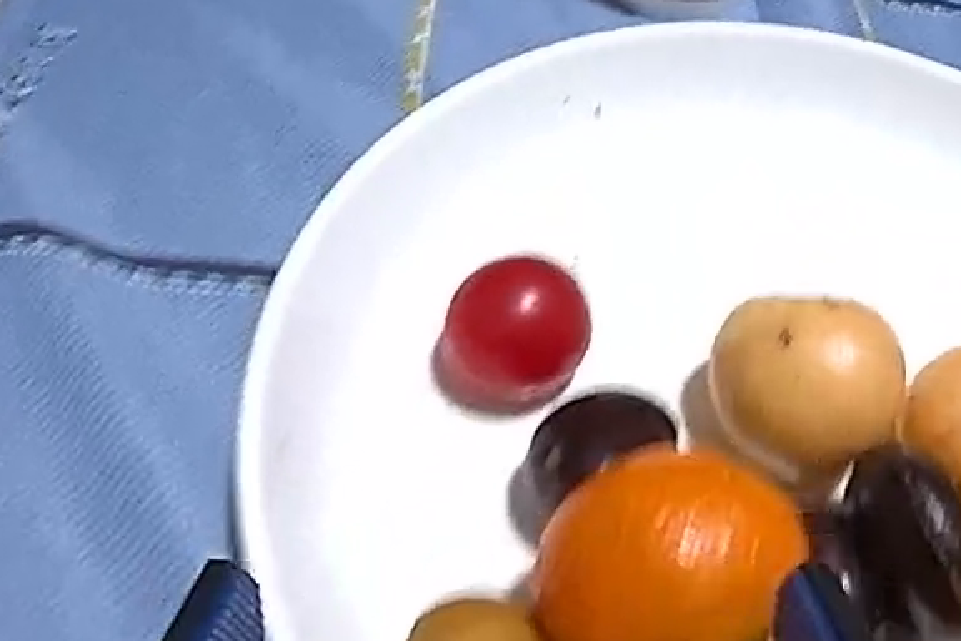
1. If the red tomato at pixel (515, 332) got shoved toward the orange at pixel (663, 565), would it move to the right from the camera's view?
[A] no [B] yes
B
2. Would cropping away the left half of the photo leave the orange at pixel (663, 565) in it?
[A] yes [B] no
A
